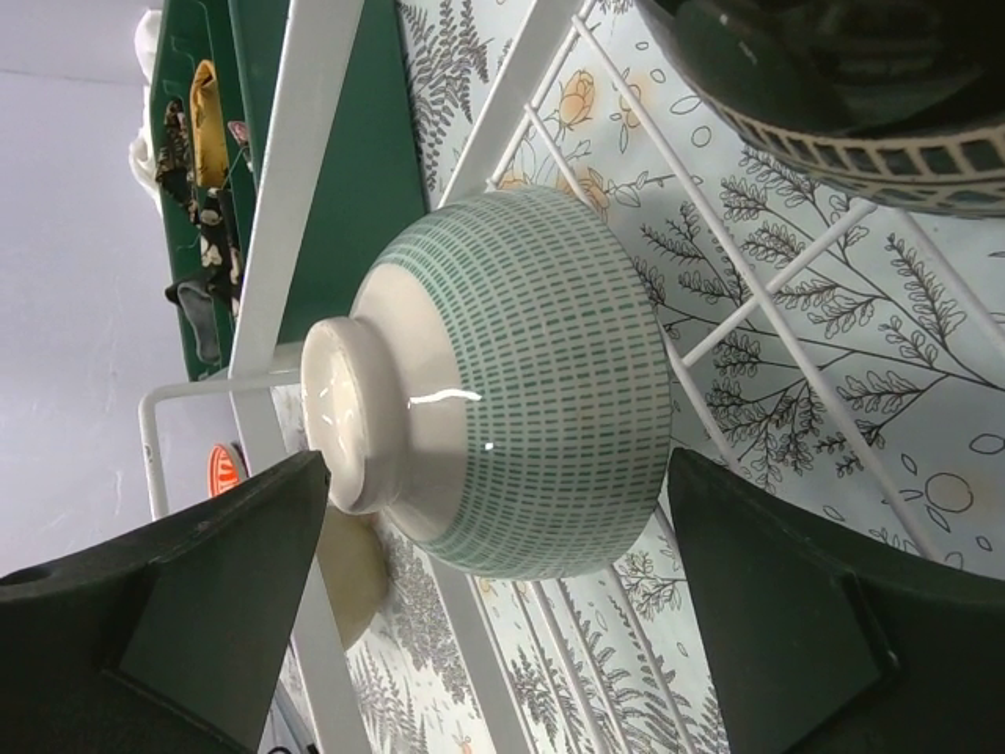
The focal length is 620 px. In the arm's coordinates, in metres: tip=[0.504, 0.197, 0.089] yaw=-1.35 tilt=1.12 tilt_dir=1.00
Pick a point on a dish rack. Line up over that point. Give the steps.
Dish rack: pixel (319, 27)
Spot straight below the gripper: (497, 463)
Gap right in the image ≈ -0.015 m
Gap up in the image ≈ 0.096 m
Image right, in the arm's axes = (cos(yaw), sin(yaw)) = (cos(-1.35), sin(-1.35)) = (0.219, -0.976)
Image up, in the arm's axes = (-sin(yaw), cos(yaw)) = (0.976, 0.219)
Move = gap right × image right + gap up × image up = -0.015 × (0.219, -0.976) + 0.096 × (0.976, 0.219) = (0.090, 0.036) m
Target = tip + move = (0.504, 0.197) + (0.090, 0.036) = (0.594, 0.233) m
Distance to move = √(0.090² + 0.036²) = 0.097 m
Lined up already (within 0.02 m)? 0.097 ≥ 0.02, so no
